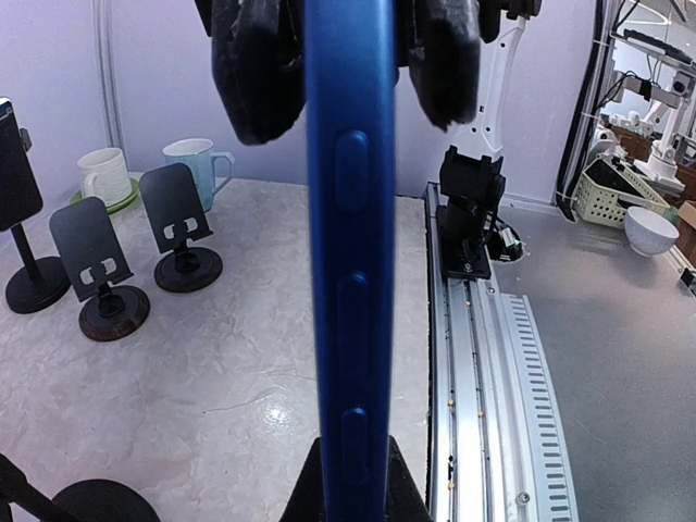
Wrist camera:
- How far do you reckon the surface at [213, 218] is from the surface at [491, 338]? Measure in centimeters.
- Around 45.0cm, point to point.
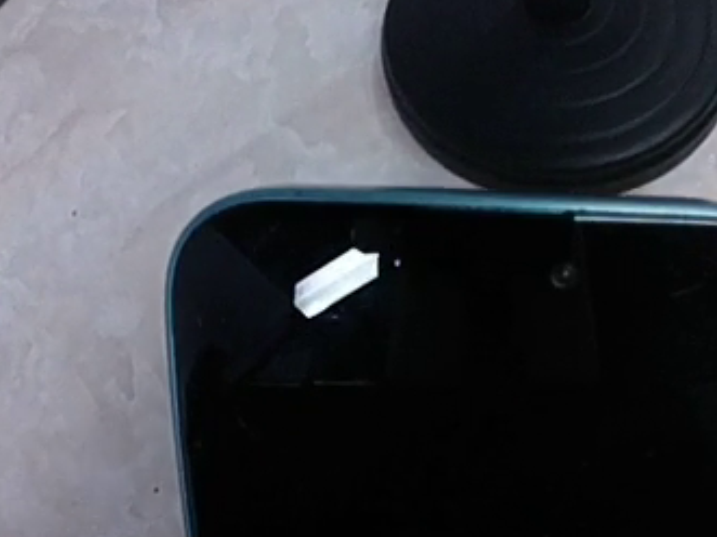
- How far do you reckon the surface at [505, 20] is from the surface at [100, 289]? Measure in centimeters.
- Around 15.6cm, point to point.
